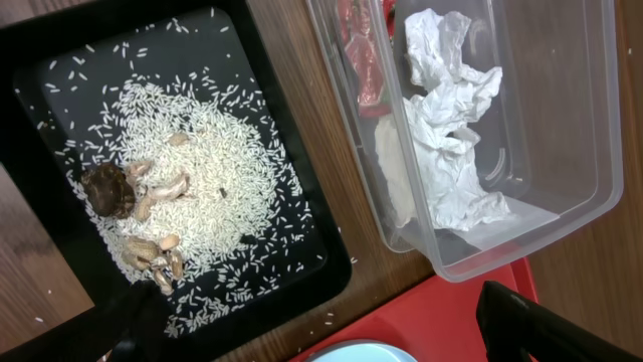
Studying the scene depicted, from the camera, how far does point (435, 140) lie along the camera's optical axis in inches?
11.67

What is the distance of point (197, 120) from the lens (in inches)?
10.61

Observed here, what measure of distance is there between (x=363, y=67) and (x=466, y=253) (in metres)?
0.179

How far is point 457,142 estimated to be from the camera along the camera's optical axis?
1.010 feet

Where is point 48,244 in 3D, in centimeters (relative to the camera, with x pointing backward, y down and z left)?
(-25.4, 5.0, 21.6)

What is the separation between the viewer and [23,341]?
0.260 m

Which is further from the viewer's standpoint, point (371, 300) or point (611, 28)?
point (371, 300)

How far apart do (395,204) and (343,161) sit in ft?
0.213

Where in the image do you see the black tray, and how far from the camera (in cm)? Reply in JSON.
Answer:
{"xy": [60, 60], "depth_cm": 24.0}

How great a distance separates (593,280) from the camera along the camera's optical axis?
438 millimetres

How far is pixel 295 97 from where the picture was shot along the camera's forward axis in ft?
0.959

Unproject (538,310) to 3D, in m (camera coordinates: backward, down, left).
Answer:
(-0.072, 0.029, -0.048)

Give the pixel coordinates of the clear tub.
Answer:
[563,201]

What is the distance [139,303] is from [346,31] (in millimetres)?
268

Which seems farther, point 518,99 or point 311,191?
point 518,99

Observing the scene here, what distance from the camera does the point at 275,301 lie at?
31.1 centimetres

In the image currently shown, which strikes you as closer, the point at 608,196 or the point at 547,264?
the point at 608,196

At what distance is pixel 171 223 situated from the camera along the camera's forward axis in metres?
0.274

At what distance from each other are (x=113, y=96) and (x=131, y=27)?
0.054 m
